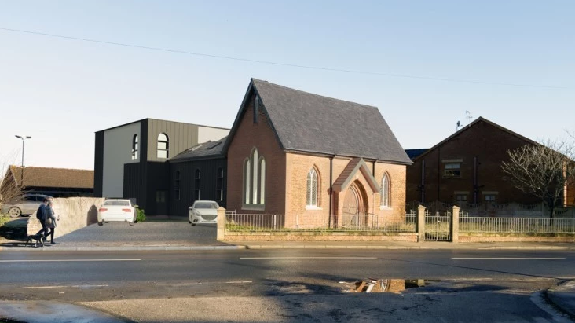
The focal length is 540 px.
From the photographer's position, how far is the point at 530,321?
30.3 ft

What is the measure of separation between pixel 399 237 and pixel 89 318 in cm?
2049

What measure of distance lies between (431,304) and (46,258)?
12324mm

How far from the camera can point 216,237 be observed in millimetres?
24708

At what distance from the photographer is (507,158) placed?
45.8 m

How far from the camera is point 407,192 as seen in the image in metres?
52.5

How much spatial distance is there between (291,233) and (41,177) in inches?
1863

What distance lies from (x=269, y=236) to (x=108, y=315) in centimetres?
1622

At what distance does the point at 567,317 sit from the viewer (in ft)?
32.0

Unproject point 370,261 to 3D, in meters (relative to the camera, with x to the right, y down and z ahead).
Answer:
(2.73, 3.28, 17.90)

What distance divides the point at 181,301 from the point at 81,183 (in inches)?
2323

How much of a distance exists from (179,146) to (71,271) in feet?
108

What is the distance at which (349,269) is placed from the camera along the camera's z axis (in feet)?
50.6

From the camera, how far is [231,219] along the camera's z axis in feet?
86.7

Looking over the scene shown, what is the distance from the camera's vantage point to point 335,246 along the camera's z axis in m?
23.7

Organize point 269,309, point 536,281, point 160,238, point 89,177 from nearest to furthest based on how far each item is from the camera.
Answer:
1. point 269,309
2. point 536,281
3. point 160,238
4. point 89,177

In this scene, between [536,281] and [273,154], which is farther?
[273,154]

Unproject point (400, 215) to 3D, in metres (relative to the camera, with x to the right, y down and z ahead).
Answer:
(7.54, 3.63, 36.38)

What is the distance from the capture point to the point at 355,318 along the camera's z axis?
9.10 meters

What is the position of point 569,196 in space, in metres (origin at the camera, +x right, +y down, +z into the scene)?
(23.58, 2.96, 45.37)

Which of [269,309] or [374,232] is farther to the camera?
[374,232]

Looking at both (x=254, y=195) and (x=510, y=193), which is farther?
(x=510, y=193)

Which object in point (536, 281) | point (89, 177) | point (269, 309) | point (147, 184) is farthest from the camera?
point (89, 177)
